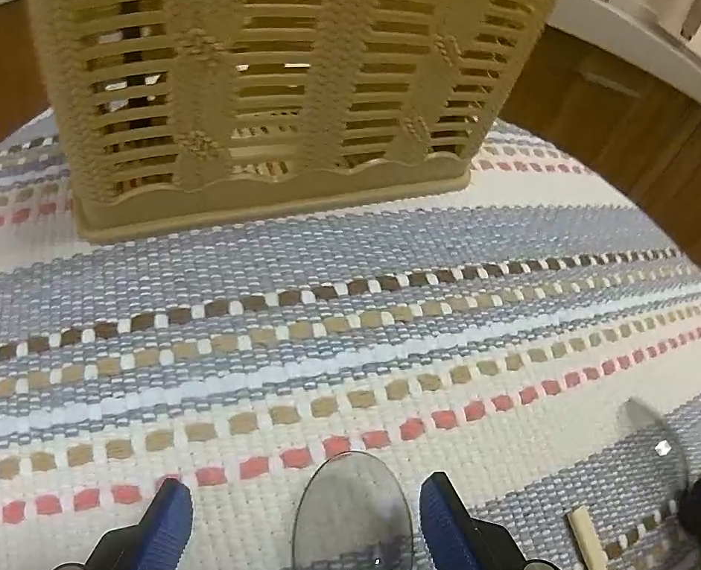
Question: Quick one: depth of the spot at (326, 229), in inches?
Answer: 7.4 inches.

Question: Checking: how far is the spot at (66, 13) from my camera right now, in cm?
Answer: 8.9 centimeters.

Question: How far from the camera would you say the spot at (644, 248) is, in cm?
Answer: 24.8 centimeters.

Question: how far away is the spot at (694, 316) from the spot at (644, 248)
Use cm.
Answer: 5.3 centimeters.

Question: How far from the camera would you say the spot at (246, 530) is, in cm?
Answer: 11.3 centimeters.

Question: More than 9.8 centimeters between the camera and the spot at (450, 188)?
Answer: Yep.

